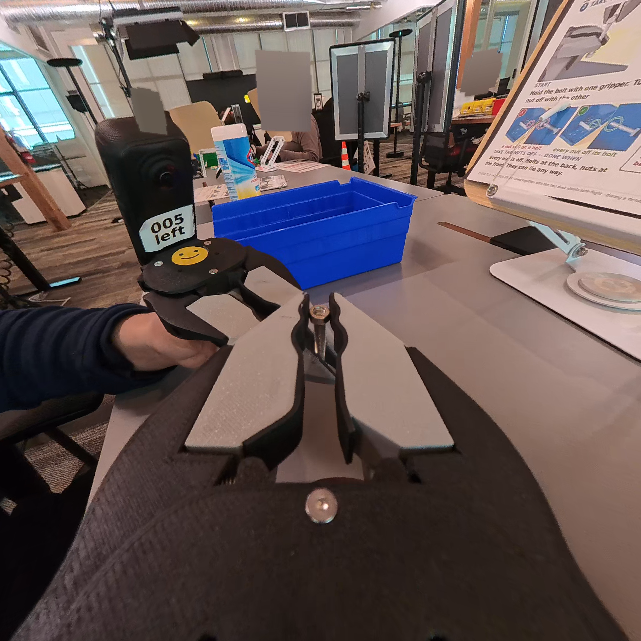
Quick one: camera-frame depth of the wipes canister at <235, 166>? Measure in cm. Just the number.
66.8
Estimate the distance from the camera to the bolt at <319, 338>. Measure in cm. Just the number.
14.2
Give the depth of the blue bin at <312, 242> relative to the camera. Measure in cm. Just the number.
36.4
